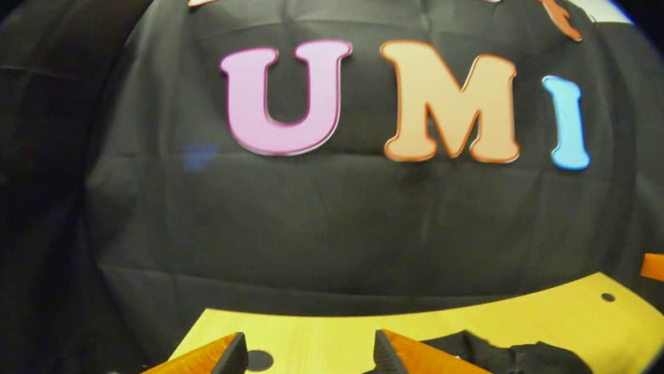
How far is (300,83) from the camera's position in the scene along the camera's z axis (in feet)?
1.666

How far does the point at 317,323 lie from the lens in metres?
0.384

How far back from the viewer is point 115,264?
1.644ft

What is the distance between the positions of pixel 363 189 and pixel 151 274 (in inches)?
22.93

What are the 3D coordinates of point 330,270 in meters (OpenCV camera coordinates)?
(-0.002, 0.204, 0.542)

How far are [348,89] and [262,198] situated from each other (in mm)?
312

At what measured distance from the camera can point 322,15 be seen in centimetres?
49.1

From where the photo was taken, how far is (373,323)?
0.388m

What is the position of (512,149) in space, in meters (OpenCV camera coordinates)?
(0.413, -0.107, 0.493)

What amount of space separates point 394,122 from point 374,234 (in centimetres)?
26.5

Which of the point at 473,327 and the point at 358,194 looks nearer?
the point at 473,327

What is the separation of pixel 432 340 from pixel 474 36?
0.722 m

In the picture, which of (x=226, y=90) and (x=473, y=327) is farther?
(x=226, y=90)

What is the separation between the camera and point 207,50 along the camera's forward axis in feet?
1.687

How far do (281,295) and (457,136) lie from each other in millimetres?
559

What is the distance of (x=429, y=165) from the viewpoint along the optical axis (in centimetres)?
51.3

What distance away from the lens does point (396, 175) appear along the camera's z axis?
1.703 feet

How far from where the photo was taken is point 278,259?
1.782 feet

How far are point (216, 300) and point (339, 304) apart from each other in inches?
12.01

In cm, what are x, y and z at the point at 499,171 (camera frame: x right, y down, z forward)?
(37.4, -4.7, 50.2)

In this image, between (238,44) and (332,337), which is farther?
(238,44)
